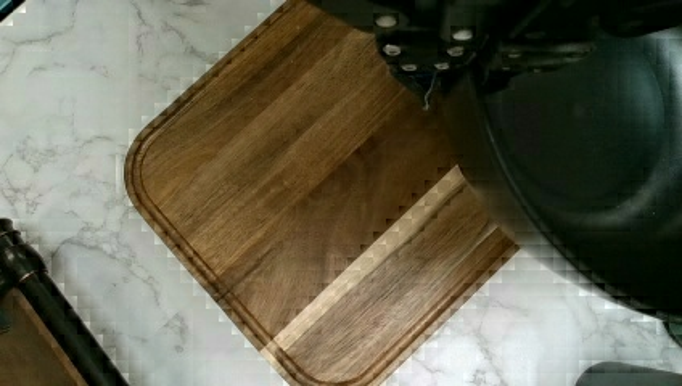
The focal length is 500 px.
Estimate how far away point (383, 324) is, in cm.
43.1
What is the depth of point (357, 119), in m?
0.46
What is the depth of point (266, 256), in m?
0.44
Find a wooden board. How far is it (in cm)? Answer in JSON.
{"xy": [299, 190], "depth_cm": 45.3}
